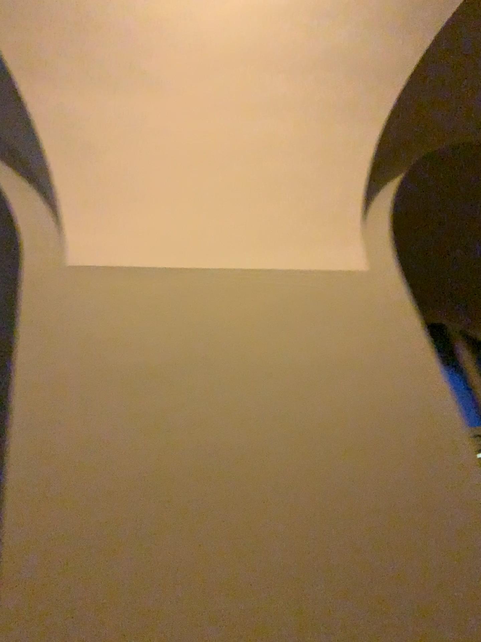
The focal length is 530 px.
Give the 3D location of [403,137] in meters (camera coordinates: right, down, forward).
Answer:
(0.93, -1.00, 3.03)

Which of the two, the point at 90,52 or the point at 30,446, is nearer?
the point at 30,446

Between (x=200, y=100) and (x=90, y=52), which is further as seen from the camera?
(x=200, y=100)

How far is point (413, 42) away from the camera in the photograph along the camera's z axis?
103 inches

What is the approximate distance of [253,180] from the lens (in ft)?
7.93

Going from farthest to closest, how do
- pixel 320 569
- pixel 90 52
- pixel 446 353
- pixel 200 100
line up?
pixel 446 353 > pixel 200 100 > pixel 90 52 > pixel 320 569

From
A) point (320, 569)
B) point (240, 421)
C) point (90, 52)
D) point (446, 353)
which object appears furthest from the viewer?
point (446, 353)

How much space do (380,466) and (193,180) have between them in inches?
55.0

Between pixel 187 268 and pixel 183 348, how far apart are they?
0.39 m

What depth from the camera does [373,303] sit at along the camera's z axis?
228 centimetres

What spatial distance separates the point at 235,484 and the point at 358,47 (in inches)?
82.1

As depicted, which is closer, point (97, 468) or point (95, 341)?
point (97, 468)

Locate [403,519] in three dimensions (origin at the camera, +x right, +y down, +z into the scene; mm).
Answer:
(535, 666, 1738)

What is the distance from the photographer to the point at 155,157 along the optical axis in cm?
231

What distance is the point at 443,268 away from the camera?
4031 mm

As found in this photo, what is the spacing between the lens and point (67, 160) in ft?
7.18

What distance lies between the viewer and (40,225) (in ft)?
6.86

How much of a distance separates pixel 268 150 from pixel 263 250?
51 centimetres

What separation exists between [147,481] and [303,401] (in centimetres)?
62

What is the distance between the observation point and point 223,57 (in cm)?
238

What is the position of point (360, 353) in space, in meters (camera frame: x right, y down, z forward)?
(0.48, 0.15, 2.10)

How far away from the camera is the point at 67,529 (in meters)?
1.48

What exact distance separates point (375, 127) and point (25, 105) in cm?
161
